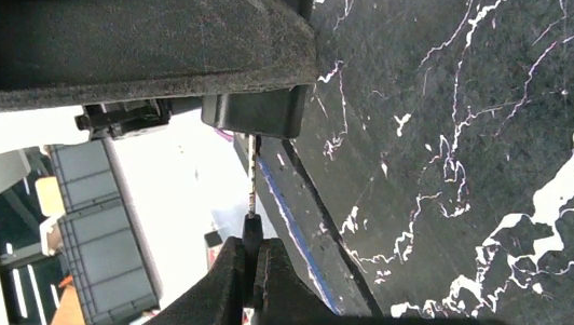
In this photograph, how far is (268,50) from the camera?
10.8 centimetres

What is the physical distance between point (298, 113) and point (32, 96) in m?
0.060

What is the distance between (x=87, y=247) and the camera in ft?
7.632

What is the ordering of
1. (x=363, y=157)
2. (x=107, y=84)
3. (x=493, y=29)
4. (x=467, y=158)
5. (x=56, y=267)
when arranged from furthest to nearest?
(x=56, y=267) > (x=363, y=157) > (x=467, y=158) > (x=493, y=29) > (x=107, y=84)

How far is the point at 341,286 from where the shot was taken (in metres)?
0.374

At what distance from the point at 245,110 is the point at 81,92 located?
3.8 centimetres

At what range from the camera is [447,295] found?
0.230 metres

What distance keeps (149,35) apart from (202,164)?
704mm

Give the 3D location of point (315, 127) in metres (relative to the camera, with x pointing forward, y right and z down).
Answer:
(0.317, 0.019, -0.023)

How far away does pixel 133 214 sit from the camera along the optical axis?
7.876 ft

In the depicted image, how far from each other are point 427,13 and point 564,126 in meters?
0.069

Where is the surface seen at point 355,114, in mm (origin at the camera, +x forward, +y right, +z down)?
(262, 38, -26)

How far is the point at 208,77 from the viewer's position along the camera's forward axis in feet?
0.346

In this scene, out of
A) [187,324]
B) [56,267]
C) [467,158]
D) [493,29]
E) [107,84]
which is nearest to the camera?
[187,324]

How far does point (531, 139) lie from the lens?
0.158 m

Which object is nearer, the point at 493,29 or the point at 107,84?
the point at 107,84

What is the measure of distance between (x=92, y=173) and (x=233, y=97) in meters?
2.657

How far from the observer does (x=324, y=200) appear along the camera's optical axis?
1.119 ft

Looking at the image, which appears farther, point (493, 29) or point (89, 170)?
point (89, 170)

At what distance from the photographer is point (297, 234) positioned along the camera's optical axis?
428 millimetres

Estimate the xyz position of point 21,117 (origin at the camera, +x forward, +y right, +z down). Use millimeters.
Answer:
(390, -223, -38)

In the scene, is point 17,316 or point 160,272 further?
point 17,316

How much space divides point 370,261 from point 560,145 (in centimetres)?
17.1
